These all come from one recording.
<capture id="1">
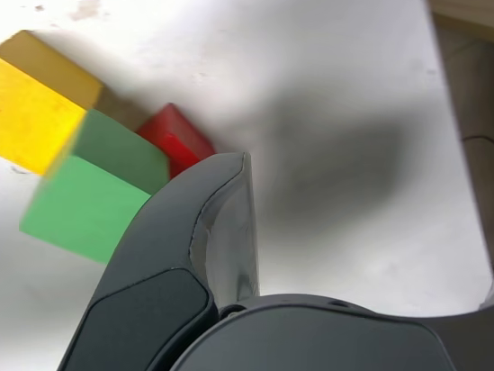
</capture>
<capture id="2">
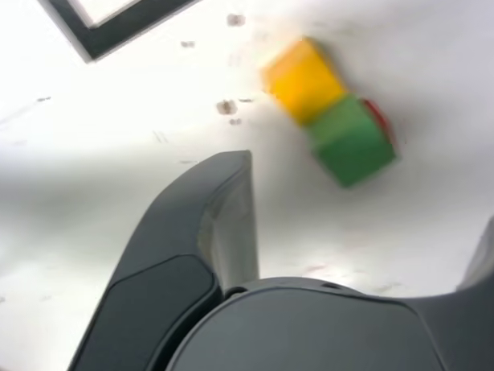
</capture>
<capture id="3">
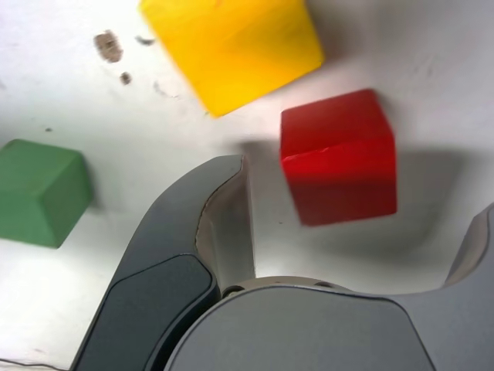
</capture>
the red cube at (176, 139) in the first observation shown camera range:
0.165m
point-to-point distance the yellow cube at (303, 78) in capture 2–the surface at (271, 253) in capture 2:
0.217m
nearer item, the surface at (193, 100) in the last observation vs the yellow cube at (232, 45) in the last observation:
the yellow cube at (232, 45) in the last observation
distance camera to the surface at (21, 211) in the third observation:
0.149m
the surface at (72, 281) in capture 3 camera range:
0.270m
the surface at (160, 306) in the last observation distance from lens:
0.065m
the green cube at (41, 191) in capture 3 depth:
0.147m
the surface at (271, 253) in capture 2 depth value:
0.362m
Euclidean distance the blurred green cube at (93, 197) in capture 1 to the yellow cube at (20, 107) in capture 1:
0.053m
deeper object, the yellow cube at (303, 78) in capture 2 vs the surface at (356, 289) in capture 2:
the surface at (356, 289) in capture 2
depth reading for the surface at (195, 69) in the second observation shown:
0.240m
